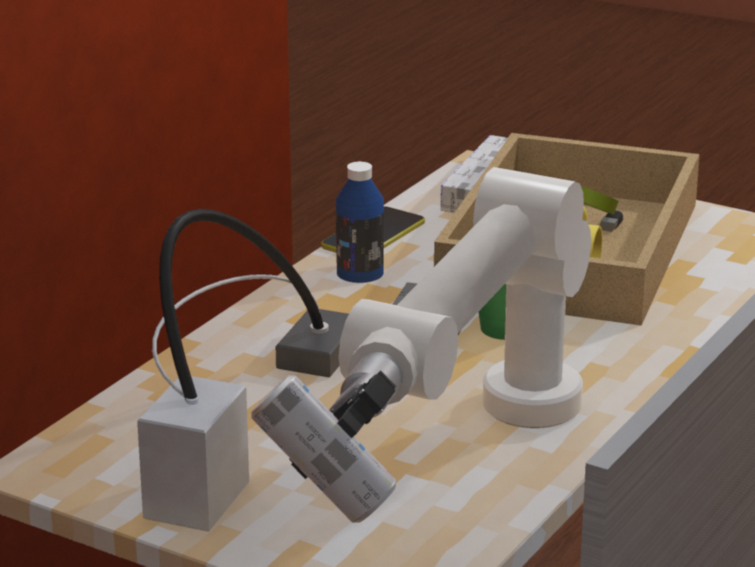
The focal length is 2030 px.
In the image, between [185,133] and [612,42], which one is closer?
[185,133]

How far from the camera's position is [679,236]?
8.679ft

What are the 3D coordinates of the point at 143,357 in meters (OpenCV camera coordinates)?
(-0.335, 0.105, 2.912)

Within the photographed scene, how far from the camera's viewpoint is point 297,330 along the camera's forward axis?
2354mm

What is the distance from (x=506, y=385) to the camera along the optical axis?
2227mm

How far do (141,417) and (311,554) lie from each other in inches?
8.41

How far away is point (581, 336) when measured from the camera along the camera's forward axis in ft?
7.906

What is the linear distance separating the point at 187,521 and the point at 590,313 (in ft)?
2.121

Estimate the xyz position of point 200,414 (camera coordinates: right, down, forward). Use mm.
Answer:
(-175, 129, 2004)

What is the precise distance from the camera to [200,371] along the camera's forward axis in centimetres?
233.2

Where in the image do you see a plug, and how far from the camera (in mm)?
[611, 221], 2668 mm

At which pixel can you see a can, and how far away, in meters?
(323, 450), 1.736 meters

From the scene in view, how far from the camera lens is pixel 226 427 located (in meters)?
2.024

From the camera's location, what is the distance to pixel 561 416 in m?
2.210

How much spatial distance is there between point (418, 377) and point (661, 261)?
665 millimetres

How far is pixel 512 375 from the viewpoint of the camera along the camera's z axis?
87.32 inches

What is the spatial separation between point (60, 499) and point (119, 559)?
36.06 inches

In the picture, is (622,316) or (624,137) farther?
(624,137)

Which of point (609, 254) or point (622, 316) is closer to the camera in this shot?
point (622, 316)
